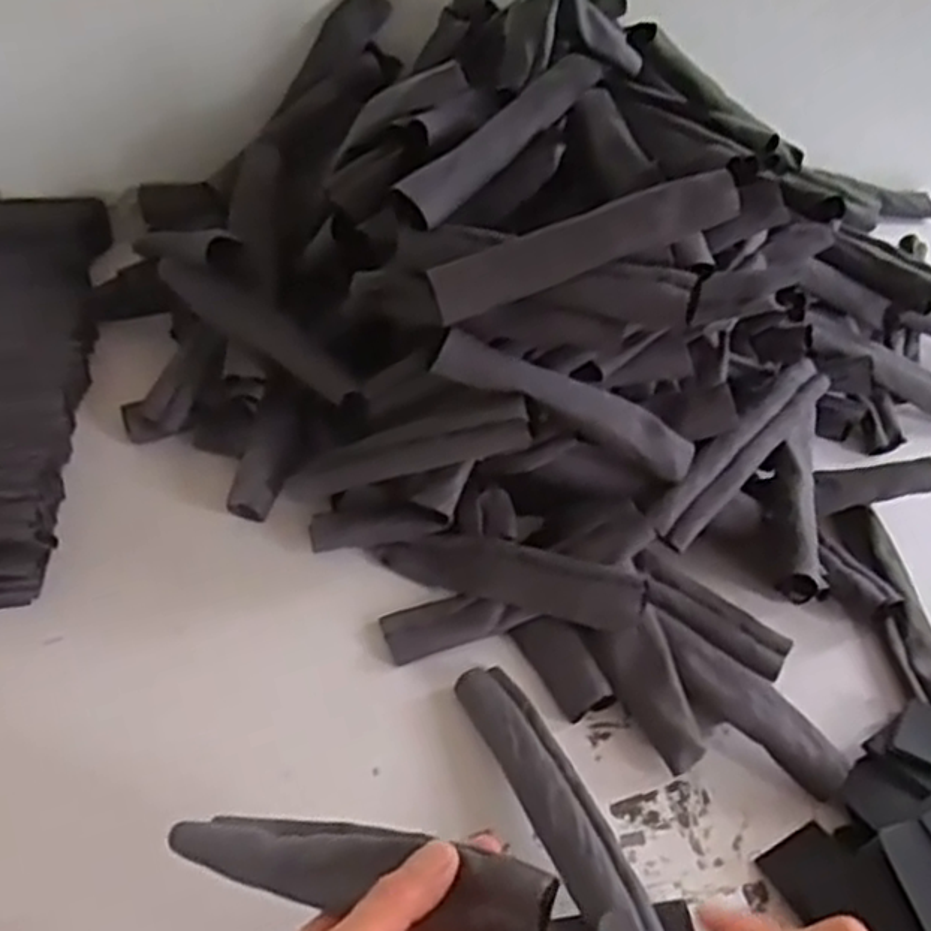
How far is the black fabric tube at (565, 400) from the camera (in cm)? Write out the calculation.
Edge pixels: (441, 345), (691, 461)
Real size ~ 17.7 cm
Size in pixels = sqrt((691 - 441)**2 + (461 - 345)**2) = 276 px
Focal length ~ 990 px
Depth = focal length * real size / size in pixels = 990 * 17.7 / 276 = 63.5 cm
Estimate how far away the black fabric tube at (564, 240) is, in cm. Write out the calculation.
Edge pixels: (434, 298), (735, 188)
Real size ~ 18.8 cm
Size in pixels = sqrt((735 - 434)**2 + (298 - 188)**2) = 320 px
Depth = focal length * real size / size in pixels = 990 * 18.8 / 320 = 58.2 cm
